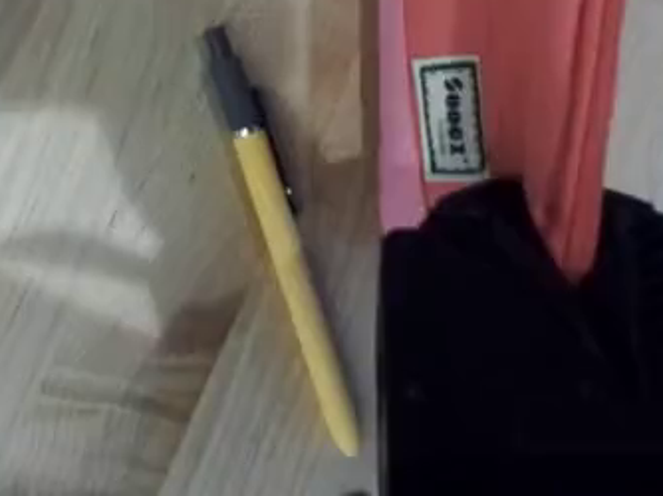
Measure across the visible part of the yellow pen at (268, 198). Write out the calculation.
True size ≈ 14.7 cm
Edge pixels: (216, 26), (347, 455)
Apparent size = √((347 - 216)² + (455 - 26)²) = 449 px
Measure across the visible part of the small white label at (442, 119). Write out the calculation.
True size ≈ 1.7 cm
Edge pixels: (419, 121), (481, 116)
Apparent size = √((481 - 419)² + (121 - 116)²) = 62 px
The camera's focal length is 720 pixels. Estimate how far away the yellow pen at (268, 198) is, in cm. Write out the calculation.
Depth = focal length · true size / apparent size = 720 · 14.7 / 449 = 23.6 cm
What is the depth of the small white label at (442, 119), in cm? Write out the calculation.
Depth = focal length · true size / apparent size = 720 · 1.7 / 62 = 19.7 cm
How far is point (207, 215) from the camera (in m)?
0.23
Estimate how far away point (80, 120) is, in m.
0.21
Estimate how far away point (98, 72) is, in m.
0.21
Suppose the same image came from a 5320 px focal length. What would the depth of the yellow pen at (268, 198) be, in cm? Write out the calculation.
Depth = focal length · true size / apparent size = 5320 · 14.7 / 449 = 174.2 cm
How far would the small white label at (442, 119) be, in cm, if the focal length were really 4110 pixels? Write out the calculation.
Depth = focal length · true size / apparent size = 4110 · 1.7 / 62 = 112.7 cm
